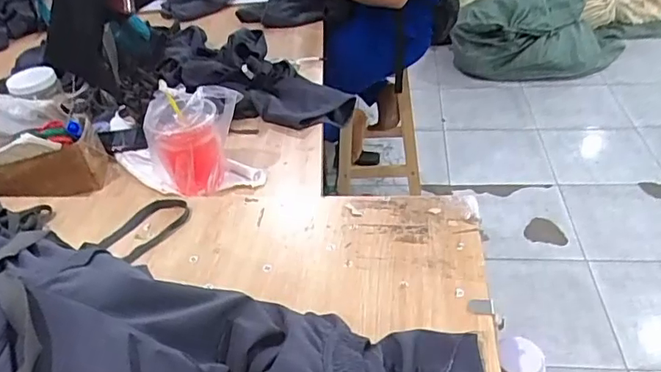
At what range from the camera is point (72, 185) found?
36.21 inches

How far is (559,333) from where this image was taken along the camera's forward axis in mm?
1441

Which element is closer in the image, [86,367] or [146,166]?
[86,367]

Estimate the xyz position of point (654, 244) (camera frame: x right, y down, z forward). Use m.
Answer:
(0.981, 0.177, 1.637)

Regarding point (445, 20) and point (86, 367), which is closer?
point (86, 367)

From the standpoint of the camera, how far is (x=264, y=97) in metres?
1.11

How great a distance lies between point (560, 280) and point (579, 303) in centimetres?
8.5

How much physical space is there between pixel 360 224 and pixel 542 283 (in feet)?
3.34

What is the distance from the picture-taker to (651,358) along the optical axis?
137.9 cm

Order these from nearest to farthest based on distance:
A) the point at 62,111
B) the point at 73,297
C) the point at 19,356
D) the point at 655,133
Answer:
the point at 19,356, the point at 73,297, the point at 62,111, the point at 655,133

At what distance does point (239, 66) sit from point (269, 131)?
16.7 centimetres

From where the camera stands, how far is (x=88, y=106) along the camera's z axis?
1179 mm

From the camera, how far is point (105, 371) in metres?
0.40

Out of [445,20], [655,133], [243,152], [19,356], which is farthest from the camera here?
[655,133]

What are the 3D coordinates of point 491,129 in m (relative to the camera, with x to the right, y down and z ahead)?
(0.641, -0.223, 2.150)

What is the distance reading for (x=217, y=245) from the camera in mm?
744

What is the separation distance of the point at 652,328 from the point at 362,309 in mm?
1183

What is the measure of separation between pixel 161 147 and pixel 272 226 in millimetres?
226

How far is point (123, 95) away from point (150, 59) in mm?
161

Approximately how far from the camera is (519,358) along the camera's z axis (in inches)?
26.17

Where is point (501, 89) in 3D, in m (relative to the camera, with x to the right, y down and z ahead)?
(0.749, -0.422, 2.362)

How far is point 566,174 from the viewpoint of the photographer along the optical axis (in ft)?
6.38

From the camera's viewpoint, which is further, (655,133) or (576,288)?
(655,133)
